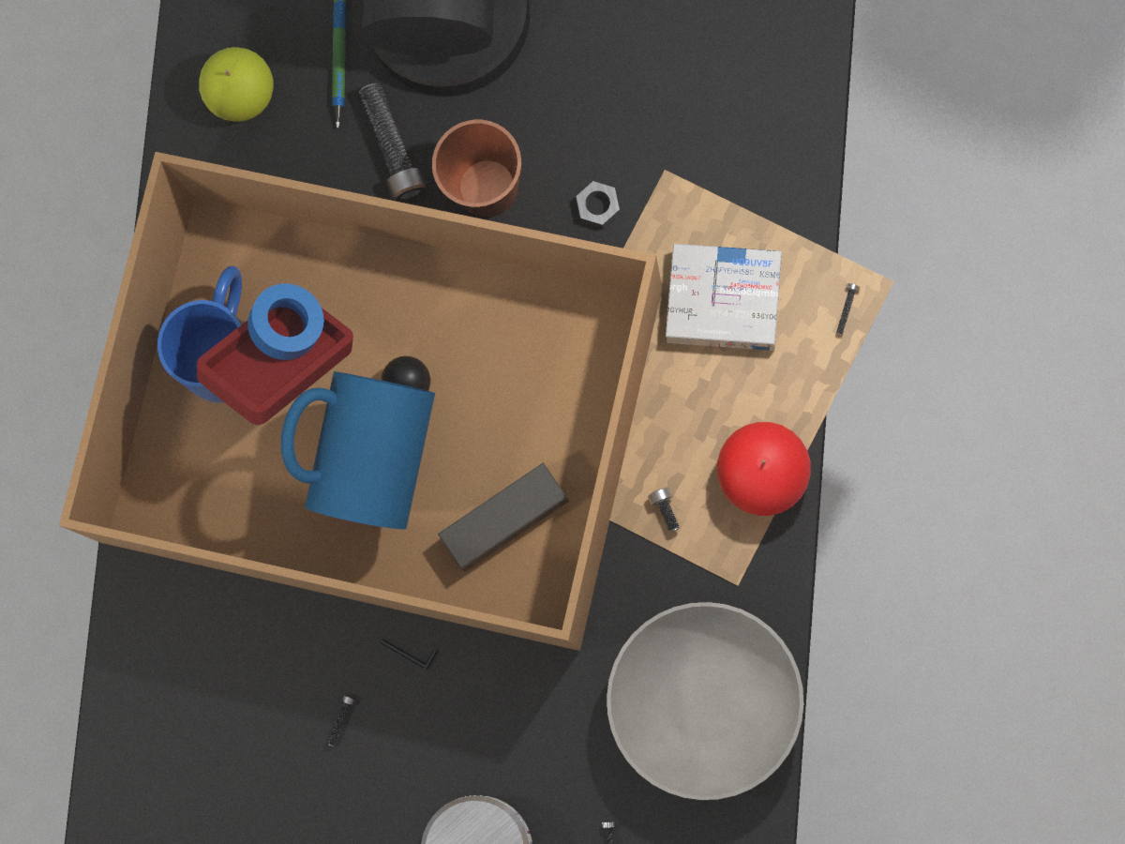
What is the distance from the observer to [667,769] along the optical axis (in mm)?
1918

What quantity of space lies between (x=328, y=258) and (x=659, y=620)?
0.406 meters

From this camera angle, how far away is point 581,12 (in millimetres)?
2042

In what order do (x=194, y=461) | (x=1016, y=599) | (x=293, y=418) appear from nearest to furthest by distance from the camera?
(x=293, y=418) → (x=194, y=461) → (x=1016, y=599)

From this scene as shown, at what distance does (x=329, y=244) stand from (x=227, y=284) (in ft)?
0.352

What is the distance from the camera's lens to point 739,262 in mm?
1968

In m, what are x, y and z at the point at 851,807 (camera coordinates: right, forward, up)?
(0.296, 2.529, -0.395)

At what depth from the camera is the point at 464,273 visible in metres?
2.011

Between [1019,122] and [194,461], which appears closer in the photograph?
[194,461]

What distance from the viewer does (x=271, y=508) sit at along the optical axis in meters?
1.993

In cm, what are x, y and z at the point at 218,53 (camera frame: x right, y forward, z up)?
(-28.0, 201.2, 30.0)

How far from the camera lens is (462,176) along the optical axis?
2.024 metres

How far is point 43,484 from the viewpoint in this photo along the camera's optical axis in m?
2.649

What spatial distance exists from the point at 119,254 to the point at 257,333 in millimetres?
826

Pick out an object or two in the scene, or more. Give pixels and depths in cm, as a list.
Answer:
- mug [363,449]: 188.3 cm
- bolt [665,506]: 195.8 cm

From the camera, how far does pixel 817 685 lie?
8.369 ft

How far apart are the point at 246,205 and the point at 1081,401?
0.984 metres

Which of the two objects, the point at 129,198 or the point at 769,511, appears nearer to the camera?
the point at 769,511
